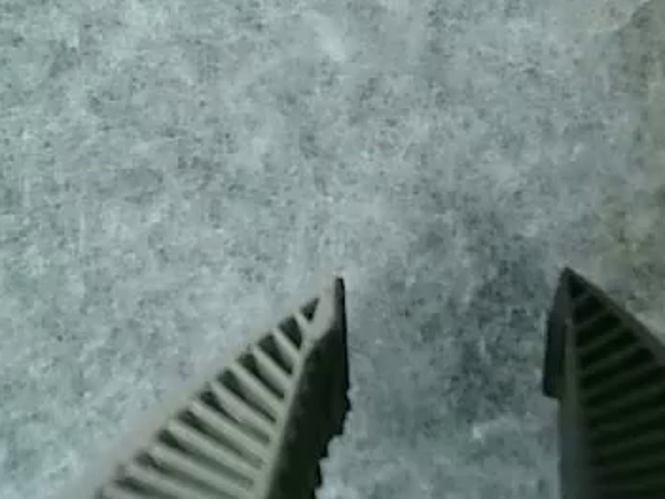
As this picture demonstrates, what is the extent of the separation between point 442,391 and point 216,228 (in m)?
0.058

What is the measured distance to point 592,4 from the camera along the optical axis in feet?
0.540

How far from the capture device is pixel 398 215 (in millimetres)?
178

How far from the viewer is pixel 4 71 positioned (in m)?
0.193

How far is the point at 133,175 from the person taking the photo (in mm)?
190

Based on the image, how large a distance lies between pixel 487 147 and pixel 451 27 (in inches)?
1.00

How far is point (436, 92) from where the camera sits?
0.563 ft

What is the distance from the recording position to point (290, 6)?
183 mm

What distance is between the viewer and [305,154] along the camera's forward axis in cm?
18.2

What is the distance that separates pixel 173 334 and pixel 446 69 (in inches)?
3.07

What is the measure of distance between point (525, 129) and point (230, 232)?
0.212 ft

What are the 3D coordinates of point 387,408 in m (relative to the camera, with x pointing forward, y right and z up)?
(0.173, 0.011, -0.031)

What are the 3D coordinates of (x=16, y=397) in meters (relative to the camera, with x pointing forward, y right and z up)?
(0.192, -0.066, -0.031)

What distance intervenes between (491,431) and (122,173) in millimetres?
95

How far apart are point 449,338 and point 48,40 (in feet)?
0.352

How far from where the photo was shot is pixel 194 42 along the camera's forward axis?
0.606 feet

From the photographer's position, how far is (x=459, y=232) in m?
0.175

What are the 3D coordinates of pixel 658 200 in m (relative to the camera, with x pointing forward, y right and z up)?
(0.162, 0.063, 0.009)
